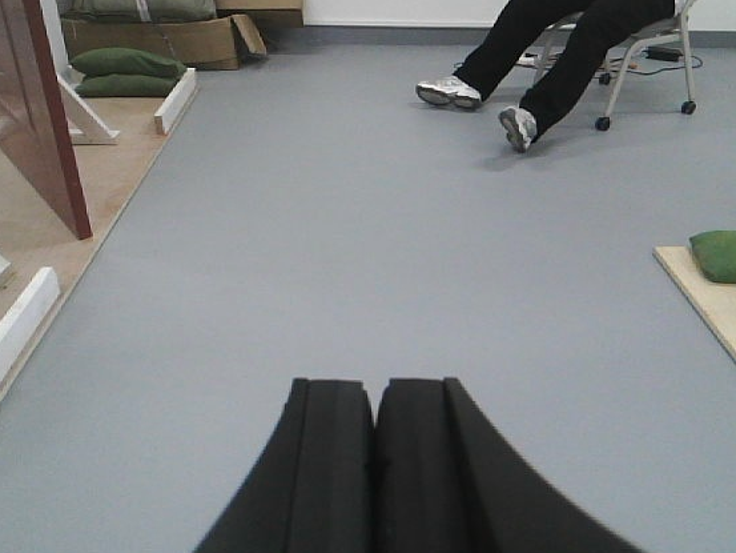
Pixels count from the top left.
What's the distance to the spot at pixel x=489, y=404 from the camera position? Roughly 139 centimeters
is the spot at pixel x=680, y=32 more distant from the lens than the spot at pixel x=450, y=500 Yes
Could you work out the distance between the spot at pixel x=190, y=169 and the spot at pixel x=479, y=165? Roughly 106 centimeters
Need depth of the spot at pixel x=190, y=169 from the camera. Roughly 237 centimeters
